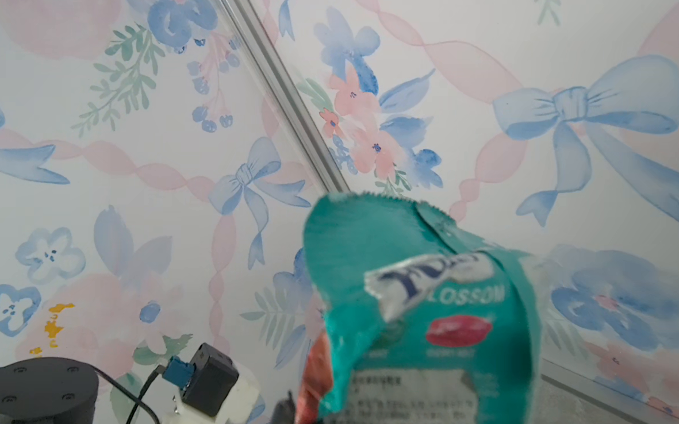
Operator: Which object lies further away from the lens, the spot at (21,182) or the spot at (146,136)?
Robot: The more distant is the spot at (146,136).
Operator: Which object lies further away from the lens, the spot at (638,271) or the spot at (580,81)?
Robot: The more distant is the spot at (638,271).
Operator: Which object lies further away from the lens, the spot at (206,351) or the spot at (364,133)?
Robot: The more distant is the spot at (364,133).
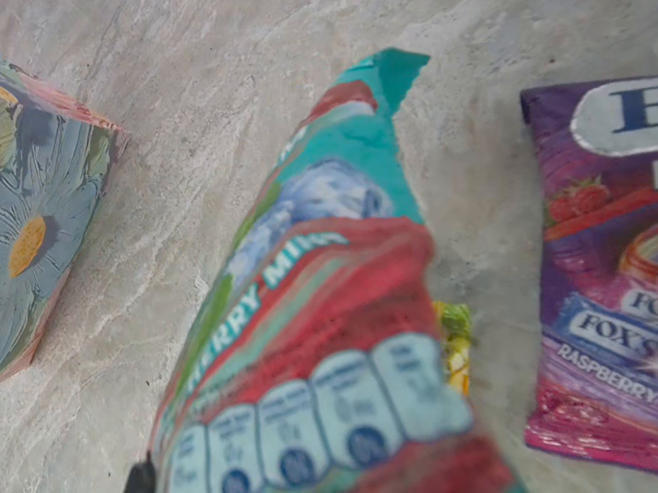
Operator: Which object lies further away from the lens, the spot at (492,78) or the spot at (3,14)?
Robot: The more distant is the spot at (3,14).
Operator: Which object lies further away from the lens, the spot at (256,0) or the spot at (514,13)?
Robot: The more distant is the spot at (256,0).
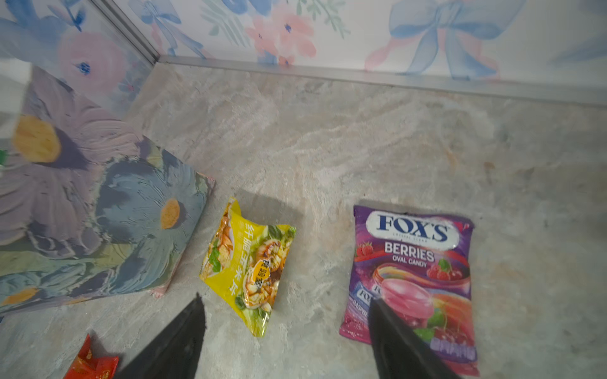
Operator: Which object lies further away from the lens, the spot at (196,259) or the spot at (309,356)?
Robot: The more distant is the spot at (196,259).
